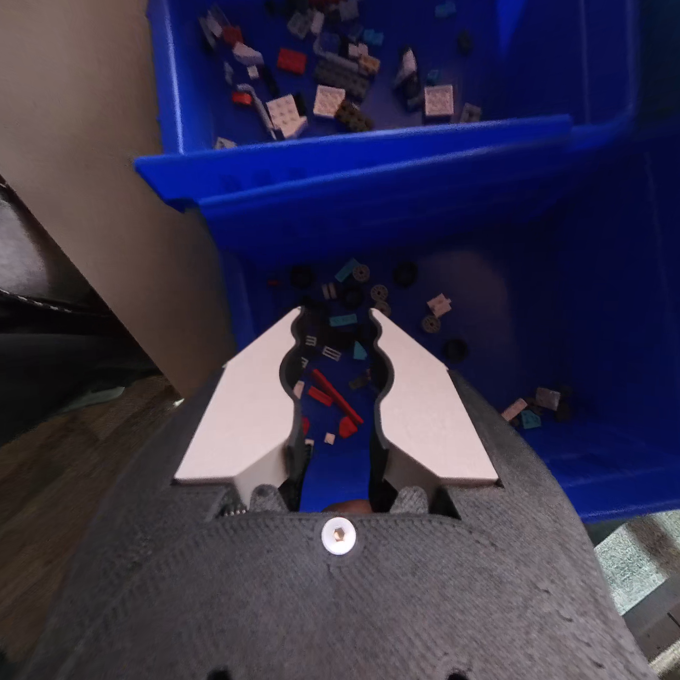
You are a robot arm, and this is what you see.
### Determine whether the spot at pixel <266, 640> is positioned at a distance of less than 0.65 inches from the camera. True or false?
False.

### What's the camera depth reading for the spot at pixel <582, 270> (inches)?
The z-distance from the camera to the spot at pixel <582, 270> is 9.1 inches.

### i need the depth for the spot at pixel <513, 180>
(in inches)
The spot at pixel <513, 180> has a depth from the camera of 7.3 inches.

